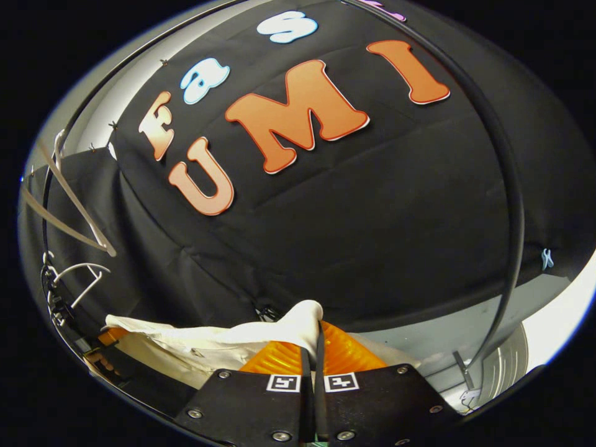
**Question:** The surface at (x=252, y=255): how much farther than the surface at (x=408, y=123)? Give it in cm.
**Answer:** ~39.6 cm.

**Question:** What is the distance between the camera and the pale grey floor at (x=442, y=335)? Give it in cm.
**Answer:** ~65.1 cm.

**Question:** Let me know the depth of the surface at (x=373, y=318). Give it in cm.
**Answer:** ~88.6 cm.

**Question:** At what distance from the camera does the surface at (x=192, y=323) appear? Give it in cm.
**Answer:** ~88.7 cm.

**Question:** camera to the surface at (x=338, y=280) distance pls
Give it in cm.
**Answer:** ~78.5 cm.

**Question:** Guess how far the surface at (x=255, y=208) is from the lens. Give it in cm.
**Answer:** ~70.6 cm.

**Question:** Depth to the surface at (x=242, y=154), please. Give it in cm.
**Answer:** ~61.4 cm.

